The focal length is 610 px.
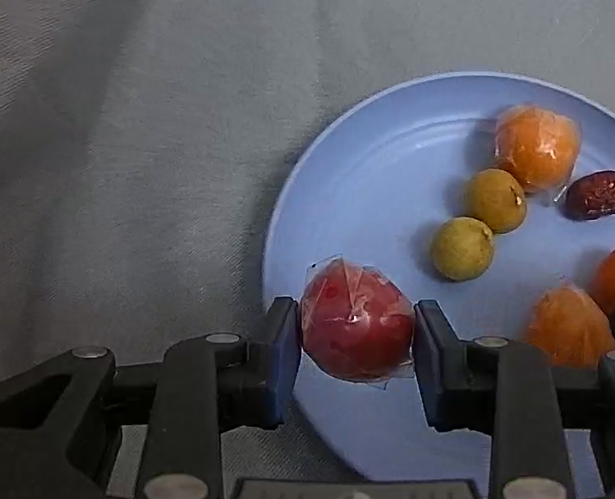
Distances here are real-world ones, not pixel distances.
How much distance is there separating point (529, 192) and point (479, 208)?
0.03m

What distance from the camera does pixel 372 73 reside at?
0.993 ft

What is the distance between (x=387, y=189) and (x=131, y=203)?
11.4 centimetres

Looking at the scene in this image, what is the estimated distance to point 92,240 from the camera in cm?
25.6

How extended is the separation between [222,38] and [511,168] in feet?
0.55

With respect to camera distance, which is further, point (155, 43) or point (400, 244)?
point (155, 43)

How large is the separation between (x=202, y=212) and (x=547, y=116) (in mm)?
158

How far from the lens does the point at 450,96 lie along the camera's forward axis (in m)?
0.27

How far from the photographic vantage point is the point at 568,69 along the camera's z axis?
11.99 inches

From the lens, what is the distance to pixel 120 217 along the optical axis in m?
0.26

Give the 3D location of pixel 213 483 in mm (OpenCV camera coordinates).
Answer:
(-11, 28, 67)

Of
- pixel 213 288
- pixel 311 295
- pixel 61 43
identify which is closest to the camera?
pixel 311 295

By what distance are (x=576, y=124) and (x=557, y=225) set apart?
5.1 cm

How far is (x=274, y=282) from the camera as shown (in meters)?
0.23

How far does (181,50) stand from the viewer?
0.998 feet

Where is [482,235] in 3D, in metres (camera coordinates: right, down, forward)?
(0.071, -0.005, 0.241)

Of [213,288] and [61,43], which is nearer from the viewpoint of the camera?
[61,43]

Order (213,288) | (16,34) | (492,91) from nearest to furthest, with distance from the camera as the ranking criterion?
(16,34), (213,288), (492,91)

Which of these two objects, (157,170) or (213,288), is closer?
(213,288)

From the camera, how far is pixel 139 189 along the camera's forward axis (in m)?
0.27

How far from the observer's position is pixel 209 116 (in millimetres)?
289

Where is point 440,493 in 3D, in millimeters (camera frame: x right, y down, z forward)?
(14, 28, 64)

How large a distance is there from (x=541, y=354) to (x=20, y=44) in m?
0.19
